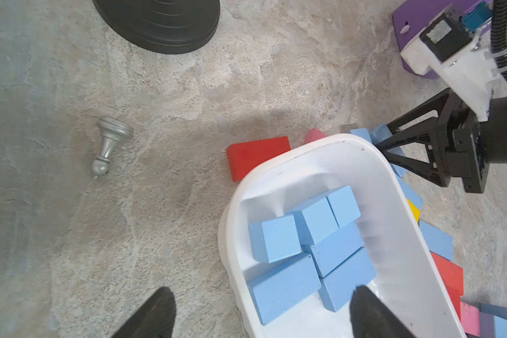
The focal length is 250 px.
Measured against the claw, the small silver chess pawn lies left.
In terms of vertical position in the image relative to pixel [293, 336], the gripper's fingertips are further up.
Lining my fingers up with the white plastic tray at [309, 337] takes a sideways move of 3.8 cm right.
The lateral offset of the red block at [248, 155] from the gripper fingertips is 1.4 cm left.
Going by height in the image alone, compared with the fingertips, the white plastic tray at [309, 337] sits lower.
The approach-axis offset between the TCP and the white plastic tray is 6.3 cm.
